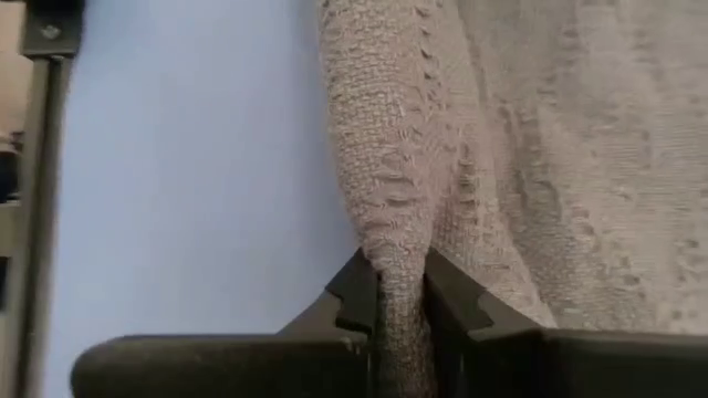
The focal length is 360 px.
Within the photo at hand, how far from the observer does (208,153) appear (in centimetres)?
14.9

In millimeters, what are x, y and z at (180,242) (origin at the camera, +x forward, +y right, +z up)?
(142, -70, -17)

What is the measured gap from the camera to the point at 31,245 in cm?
14.4

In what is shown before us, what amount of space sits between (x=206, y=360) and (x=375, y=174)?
0.219 feet

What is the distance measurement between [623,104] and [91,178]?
0.223 m

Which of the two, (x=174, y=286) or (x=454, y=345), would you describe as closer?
(x=454, y=345)

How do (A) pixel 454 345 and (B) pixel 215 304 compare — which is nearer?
(A) pixel 454 345

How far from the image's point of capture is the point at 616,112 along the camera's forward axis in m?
0.146

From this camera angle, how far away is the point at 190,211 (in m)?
0.145

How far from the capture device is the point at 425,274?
0.276ft

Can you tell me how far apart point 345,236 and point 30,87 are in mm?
153

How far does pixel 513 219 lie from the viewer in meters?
0.139

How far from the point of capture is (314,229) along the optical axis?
0.142 meters

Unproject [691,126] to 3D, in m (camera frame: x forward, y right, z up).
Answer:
(0.142, 0.135, 0.030)

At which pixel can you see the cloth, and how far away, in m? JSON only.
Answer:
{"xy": [531, 166], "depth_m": 0.142}

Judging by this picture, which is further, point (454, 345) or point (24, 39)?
point (24, 39)

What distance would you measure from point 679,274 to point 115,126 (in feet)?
0.767

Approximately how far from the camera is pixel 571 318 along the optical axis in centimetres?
13.1
